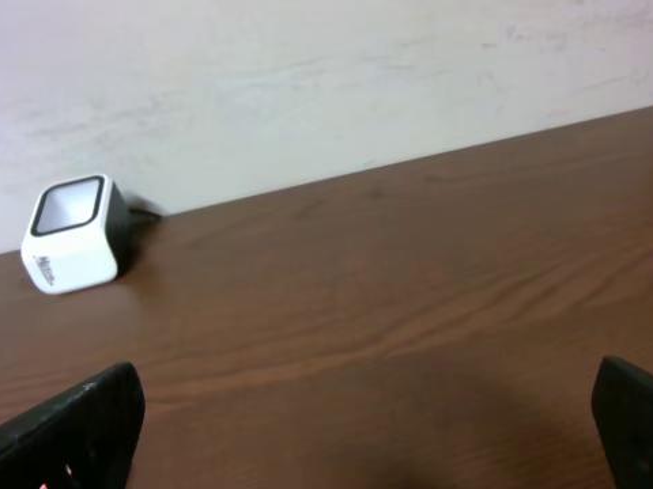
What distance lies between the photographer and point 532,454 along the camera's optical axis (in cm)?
22.8

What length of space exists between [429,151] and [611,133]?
9.20 inches

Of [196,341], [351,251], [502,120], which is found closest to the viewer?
[196,341]

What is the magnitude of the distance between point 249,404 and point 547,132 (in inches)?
20.67

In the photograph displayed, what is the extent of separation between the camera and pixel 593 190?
1.428 feet

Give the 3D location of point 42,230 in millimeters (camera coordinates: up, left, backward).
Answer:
(15, 294, -482)

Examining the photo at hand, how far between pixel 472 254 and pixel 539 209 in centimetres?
9.9

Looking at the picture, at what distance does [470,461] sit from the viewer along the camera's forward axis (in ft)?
0.77

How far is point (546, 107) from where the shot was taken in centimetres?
57.0

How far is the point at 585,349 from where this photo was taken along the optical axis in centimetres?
27.5

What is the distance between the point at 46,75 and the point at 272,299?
37.3cm

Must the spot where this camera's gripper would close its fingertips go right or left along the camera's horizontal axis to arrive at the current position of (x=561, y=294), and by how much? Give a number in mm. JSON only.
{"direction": "right", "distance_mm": 172}

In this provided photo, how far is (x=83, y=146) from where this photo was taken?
1.827 ft

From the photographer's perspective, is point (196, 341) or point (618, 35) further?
point (618, 35)

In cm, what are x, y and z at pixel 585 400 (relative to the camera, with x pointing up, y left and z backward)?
(-9.1, -15.2, -24.6)

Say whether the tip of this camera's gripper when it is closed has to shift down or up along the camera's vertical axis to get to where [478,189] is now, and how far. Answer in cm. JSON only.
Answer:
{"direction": "up", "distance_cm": 9.7}

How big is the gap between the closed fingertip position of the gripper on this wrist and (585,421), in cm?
20.7

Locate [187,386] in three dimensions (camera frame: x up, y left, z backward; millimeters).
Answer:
(-105, 102, -334)

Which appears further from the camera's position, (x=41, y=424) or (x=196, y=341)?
(x=196, y=341)

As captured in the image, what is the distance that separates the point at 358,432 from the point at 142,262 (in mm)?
350

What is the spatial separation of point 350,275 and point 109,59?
36.8 centimetres

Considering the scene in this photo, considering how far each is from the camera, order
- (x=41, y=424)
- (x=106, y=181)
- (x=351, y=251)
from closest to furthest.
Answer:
(x=41, y=424)
(x=351, y=251)
(x=106, y=181)

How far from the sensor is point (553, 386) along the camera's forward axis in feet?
0.85

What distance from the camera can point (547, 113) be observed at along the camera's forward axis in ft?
1.88

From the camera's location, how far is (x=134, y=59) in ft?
1.67

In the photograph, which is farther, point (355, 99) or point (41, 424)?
point (355, 99)

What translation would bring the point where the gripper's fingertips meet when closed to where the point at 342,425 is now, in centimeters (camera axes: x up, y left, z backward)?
(-7.8, -0.3, -17.8)
